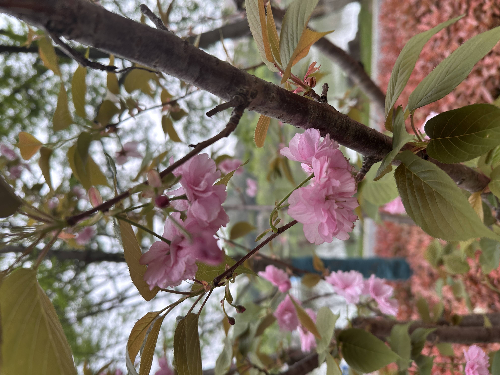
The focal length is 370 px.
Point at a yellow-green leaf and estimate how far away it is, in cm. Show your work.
Position in the image: (134, 259)
Opposite edges: (121, 220), (148, 300)
Apparent size = √((148 − 121)² + (300 − 220)²) = 84 px
Physical size ≈ 5.4 cm
Distance = focal length × physical size / apparent size = 370 × 5.4 / 84 = 23.8 cm
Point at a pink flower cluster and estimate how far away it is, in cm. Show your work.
Position in the image: (193, 224)
Opposite edges: (165, 287), (213, 160)
Apparent size = √((213 − 165)² + (287 − 160)²) = 136 px
Physical size ≈ 7.6 cm
Distance = focal length × physical size / apparent size = 370 × 7.6 / 136 = 20.7 cm
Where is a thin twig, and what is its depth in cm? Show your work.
Position in the image: (252, 253)
Opposite edges: (213, 283), (295, 220)
Apparent size = √((295 − 213)² + (283 − 220)²) = 103 px
Physical size ≈ 6.7 cm
Distance = focal length × physical size / apparent size = 370 × 6.7 / 103 = 24.1 cm
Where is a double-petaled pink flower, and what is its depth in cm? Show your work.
Position in the image: (323, 191)
Opposite edges: (313, 129), (330, 241)
Apparent size = √((330 − 313)² + (241 − 129)²) = 113 px
Physical size ≈ 7.2 cm
Distance = focal length × physical size / apparent size = 370 × 7.2 / 113 = 23.6 cm
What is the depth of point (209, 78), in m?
0.213
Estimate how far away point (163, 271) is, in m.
0.217
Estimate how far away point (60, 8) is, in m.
0.169
